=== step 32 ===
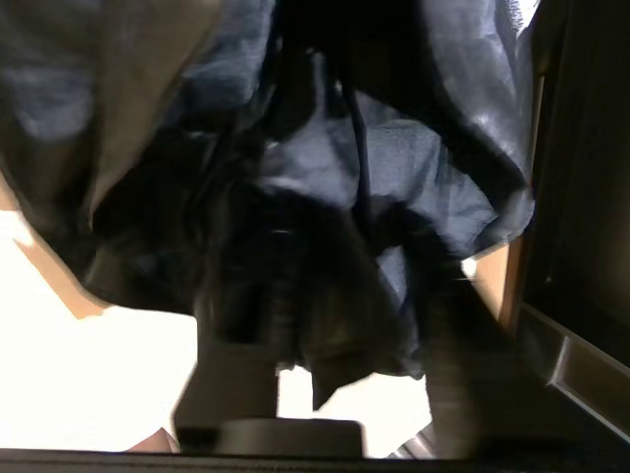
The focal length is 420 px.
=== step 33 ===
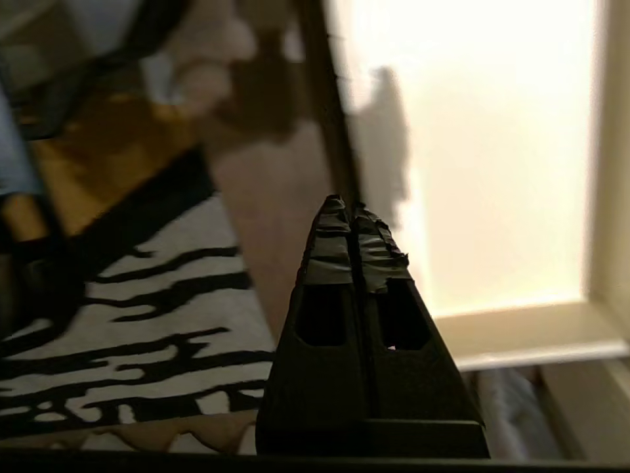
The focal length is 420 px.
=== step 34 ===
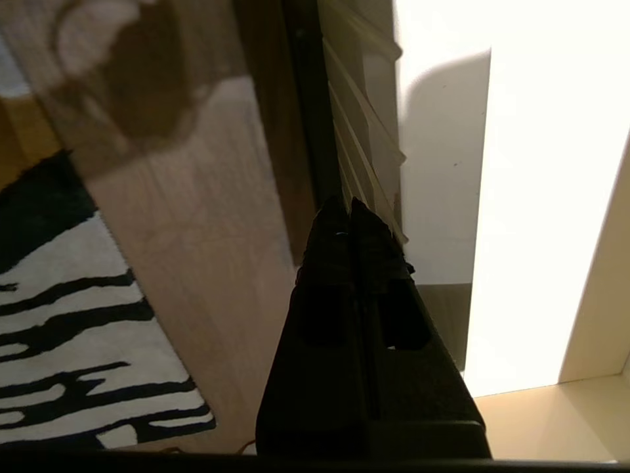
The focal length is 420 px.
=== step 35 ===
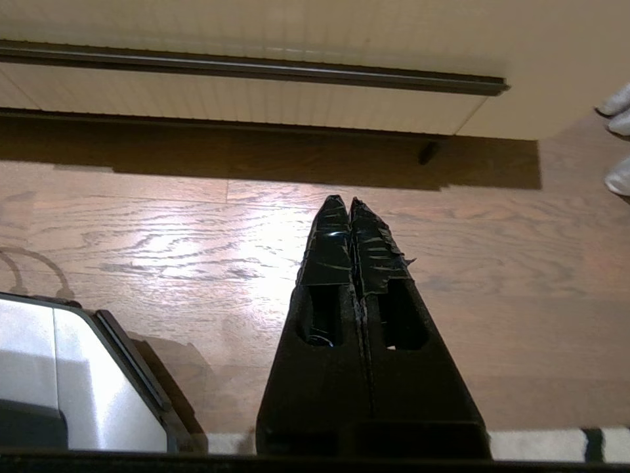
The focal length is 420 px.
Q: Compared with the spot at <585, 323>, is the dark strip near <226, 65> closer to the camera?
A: yes
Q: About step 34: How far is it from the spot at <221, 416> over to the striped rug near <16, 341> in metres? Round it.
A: 0.38 m
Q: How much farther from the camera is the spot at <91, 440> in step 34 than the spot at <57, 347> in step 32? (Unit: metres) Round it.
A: 0.50 m
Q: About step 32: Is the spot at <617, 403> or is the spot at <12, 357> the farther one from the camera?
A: the spot at <617, 403>
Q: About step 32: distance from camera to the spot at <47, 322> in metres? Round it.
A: 0.28 m
